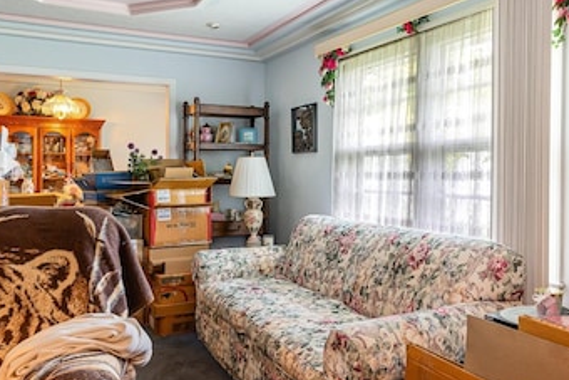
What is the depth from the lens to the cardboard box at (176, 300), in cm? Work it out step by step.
Opposite edges: (153, 300), (195, 298)
True span across the line of sight ≈ 31.7 cm
Apparent span = sqrt((195 - 153)^2 + (300 - 298)^2) = 42 px
Focal length ≈ 490 px
Distance from the camera = focal length * true span / apparent span = 490 * 31.7 / 42 = 369.8 cm
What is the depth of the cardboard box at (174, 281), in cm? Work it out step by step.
Opposite edges: (150, 283), (193, 279)
True span across the line of sight ≈ 32.9 cm
Apparent span = sqrt((193 - 150)^2 + (283 - 279)^2) = 43 px
Distance from the camera = focal length * true span / apparent span = 490 * 32.9 / 43 = 374.9 cm
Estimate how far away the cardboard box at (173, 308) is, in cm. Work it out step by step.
Opposite edges: (150, 310), (195, 308)
True span across the line of sight ≈ 33.8 cm
Apparent span = sqrt((195 - 150)^2 + (310 - 308)^2) = 45 px
Distance from the camera = focal length * true span / apparent span = 490 * 33.8 / 45 = 368.0 cm
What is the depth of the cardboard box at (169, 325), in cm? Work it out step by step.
Opposite edges: (150, 327), (195, 324)
True span across the line of sight ≈ 34.0 cm
Apparent span = sqrt((195 - 150)^2 + (327 - 324)^2) = 45 px
Distance from the camera = focal length * true span / apparent span = 490 * 34.0 / 45 = 370.2 cm
